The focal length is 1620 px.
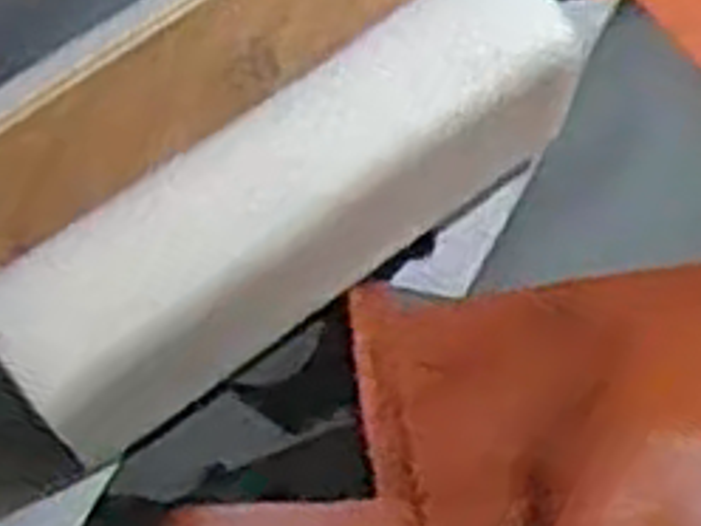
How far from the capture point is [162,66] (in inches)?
31.10

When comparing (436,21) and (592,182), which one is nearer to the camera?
(436,21)

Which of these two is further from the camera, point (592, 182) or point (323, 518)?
point (592, 182)

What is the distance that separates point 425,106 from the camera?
2.385 ft

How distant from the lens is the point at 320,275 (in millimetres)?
756

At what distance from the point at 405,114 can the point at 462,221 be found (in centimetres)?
9.8

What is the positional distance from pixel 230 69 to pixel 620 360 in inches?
9.34

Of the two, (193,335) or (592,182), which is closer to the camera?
(193,335)

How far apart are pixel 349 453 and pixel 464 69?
0.182 metres

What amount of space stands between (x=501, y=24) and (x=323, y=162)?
0.340ft

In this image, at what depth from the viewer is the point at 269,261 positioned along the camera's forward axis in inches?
28.80

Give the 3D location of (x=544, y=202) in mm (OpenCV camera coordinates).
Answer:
(100, -31, 831)

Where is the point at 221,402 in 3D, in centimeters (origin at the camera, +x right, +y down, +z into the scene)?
(-6.0, 6.6, 77.4)

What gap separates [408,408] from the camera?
28.95 inches

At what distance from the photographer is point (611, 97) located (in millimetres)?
829

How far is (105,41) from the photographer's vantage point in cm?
78.7

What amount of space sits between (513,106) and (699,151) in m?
0.151

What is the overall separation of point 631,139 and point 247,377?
240mm

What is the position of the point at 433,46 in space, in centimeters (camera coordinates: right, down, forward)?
(3.7, -9.6, 71.9)

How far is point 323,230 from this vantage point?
737 mm

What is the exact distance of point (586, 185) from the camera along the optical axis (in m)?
0.841
